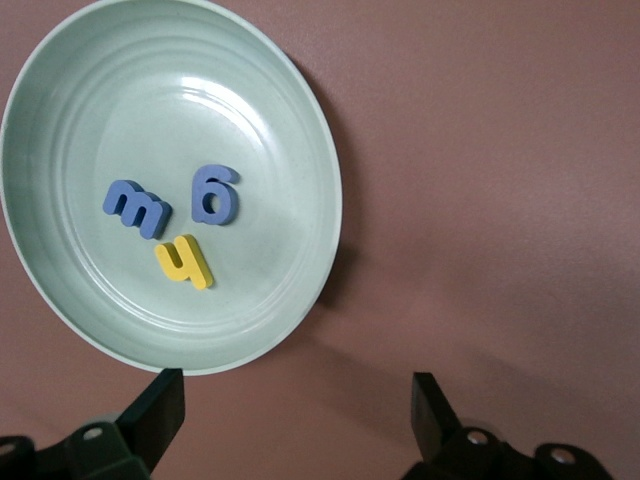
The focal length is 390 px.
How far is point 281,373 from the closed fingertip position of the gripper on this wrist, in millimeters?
77

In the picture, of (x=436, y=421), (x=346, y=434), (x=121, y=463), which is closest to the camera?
(x=121, y=463)

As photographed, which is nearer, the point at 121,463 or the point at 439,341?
the point at 121,463

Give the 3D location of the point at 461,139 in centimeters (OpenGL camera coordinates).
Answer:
(6.9, 5.2, -19.3)

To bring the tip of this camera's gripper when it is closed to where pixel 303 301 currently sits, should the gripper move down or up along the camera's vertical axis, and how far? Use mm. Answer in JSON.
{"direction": "up", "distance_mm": 33}

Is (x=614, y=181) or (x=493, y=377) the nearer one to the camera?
(x=614, y=181)

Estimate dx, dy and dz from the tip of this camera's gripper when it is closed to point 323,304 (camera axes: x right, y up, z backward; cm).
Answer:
(1.1, 2.8, -6.0)

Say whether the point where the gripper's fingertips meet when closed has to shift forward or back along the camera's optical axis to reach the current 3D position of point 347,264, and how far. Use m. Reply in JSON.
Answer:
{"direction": "forward", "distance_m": 0.052}

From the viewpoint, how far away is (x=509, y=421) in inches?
8.50

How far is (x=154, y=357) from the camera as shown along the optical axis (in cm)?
22.8

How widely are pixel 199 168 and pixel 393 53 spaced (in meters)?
0.120

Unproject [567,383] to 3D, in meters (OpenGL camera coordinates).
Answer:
(0.131, -0.075, -0.206)

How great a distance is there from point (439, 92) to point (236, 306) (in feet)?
0.526

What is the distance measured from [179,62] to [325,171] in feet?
0.337

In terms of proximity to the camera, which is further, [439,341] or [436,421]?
[439,341]

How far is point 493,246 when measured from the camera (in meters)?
0.200

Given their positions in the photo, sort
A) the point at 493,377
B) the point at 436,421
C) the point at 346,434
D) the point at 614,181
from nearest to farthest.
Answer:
the point at 436,421 < the point at 614,181 < the point at 493,377 < the point at 346,434

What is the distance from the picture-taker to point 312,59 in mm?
200

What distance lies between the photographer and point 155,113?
0.218 metres

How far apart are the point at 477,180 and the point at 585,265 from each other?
69mm

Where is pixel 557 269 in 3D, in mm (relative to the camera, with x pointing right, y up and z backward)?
(119, -13, -196)

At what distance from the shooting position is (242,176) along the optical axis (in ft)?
0.704

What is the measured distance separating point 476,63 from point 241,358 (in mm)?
192

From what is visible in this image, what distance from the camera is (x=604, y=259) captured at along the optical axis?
0.626 ft

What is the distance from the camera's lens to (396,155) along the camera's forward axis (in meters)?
0.201

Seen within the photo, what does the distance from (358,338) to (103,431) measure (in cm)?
14.3

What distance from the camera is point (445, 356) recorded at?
21.6 centimetres
